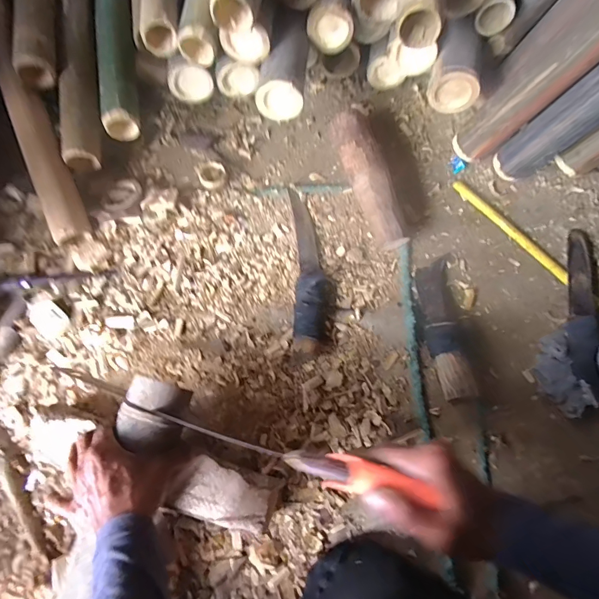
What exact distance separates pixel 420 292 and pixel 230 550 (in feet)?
1.49

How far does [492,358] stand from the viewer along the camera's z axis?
0.59 metres

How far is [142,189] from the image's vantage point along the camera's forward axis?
0.66 m

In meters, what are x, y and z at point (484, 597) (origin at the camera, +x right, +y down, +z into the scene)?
(0.229, 0.369, 0.479)

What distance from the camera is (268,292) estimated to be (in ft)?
2.05

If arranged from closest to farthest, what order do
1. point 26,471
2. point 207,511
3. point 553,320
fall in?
point 207,511 → point 26,471 → point 553,320

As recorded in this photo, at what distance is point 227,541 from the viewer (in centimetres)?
50.4

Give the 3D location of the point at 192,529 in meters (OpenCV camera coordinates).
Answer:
(-0.140, 0.302, 0.507)

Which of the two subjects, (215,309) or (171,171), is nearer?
(215,309)

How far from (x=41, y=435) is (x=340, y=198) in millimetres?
563

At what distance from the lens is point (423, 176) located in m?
0.68

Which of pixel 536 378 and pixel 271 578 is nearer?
pixel 271 578

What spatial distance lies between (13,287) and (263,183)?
434 mm

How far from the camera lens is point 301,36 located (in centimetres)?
59.8

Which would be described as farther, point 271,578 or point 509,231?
point 509,231

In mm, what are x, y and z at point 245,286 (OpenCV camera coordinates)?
(-87, -22, 625)

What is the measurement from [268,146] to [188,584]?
0.69m

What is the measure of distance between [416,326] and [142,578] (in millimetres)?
456

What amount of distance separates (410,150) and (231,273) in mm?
388

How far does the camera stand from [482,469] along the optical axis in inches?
21.17

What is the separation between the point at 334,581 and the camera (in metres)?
0.47

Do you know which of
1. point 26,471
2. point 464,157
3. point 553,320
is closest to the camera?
point 26,471

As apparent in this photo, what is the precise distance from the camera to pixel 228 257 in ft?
2.10
